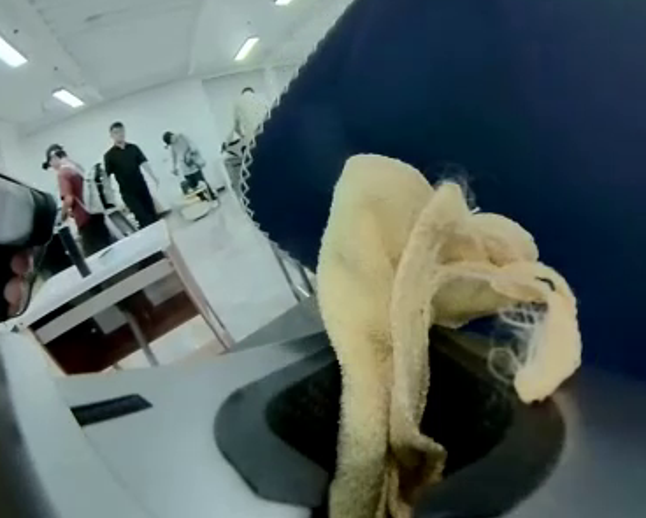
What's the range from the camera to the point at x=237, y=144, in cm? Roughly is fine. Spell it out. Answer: three hundred thirty-two centimetres
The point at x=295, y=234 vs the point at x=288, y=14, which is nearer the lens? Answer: the point at x=295, y=234
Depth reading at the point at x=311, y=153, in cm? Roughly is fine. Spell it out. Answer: seventeen centimetres
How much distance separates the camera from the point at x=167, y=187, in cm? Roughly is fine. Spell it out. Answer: five hundred two centimetres
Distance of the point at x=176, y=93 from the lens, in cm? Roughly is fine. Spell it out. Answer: four hundred fifty-six centimetres
